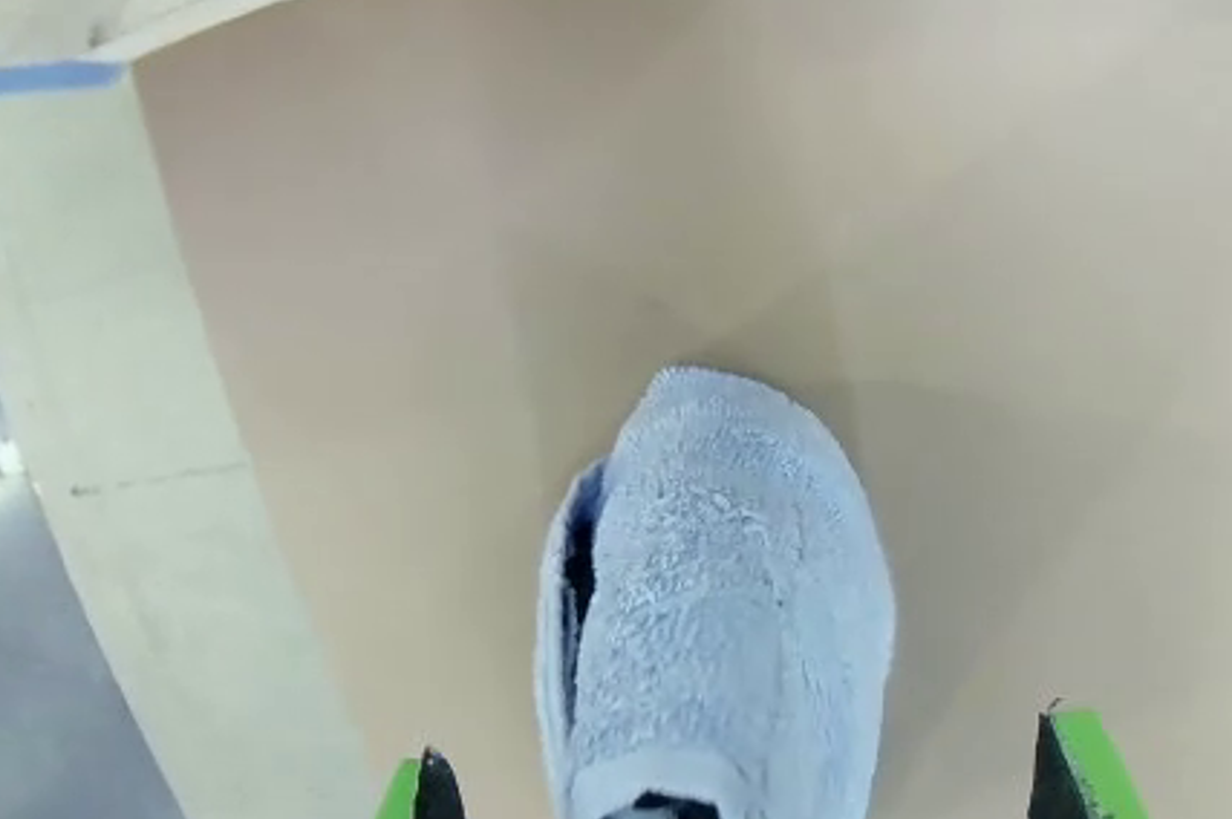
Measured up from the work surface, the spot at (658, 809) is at 18.4 cm.
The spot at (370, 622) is 0.0 cm above the work surface.
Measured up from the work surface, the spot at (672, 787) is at 18.6 cm.
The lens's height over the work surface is 27.8 cm.
